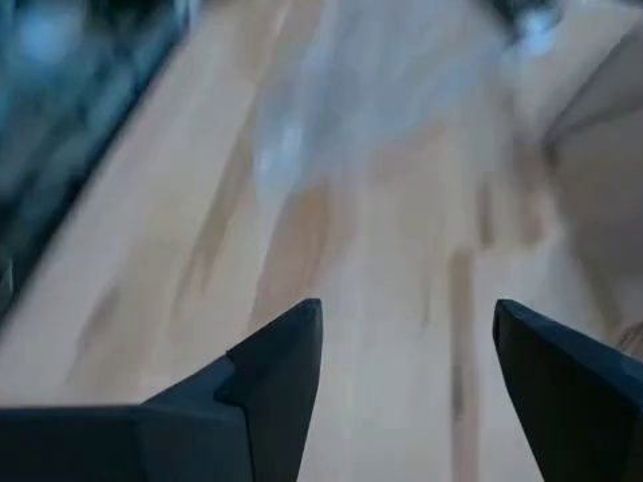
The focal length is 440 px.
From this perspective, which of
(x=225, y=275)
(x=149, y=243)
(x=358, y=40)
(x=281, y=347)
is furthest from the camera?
(x=358, y=40)

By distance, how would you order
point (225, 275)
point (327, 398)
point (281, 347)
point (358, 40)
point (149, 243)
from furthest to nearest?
point (358, 40) > point (149, 243) > point (225, 275) > point (327, 398) > point (281, 347)

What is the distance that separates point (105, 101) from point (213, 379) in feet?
1.193

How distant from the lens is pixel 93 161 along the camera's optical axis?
317 millimetres

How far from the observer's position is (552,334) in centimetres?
7.9

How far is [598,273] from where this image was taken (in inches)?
6.39

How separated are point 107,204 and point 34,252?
0.047 metres

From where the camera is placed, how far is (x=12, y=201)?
10.58 inches

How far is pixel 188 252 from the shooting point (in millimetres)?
238

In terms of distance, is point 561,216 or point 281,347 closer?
point 281,347

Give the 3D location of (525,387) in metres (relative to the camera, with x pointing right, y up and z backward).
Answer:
(0.042, -0.030, -0.084)

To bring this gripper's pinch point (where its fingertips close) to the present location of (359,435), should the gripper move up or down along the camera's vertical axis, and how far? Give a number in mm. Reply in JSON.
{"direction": "down", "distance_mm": 52}

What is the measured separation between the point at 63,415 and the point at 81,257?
0.817 feet

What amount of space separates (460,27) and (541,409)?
0.948 ft

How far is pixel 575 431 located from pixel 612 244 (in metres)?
0.129

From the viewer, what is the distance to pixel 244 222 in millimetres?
240

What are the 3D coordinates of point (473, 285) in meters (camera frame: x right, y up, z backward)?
(0.065, -0.019, -0.178)

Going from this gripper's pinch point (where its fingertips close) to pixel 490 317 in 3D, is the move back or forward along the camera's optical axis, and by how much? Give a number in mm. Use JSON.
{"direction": "forward", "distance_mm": 60}

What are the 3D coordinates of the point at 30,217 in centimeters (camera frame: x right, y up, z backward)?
(-17.3, 1.4, -27.8)

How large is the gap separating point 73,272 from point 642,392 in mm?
269

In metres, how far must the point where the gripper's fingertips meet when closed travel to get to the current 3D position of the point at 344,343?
0.078

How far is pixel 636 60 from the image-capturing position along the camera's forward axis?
0.704 feet

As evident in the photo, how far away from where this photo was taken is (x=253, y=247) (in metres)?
0.227

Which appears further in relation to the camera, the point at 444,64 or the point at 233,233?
the point at 444,64

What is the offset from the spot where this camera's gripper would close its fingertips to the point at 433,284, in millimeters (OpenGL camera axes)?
(26, 0, -77)

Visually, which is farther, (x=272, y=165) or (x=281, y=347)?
(x=272, y=165)

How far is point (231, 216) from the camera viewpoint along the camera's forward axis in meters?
0.245
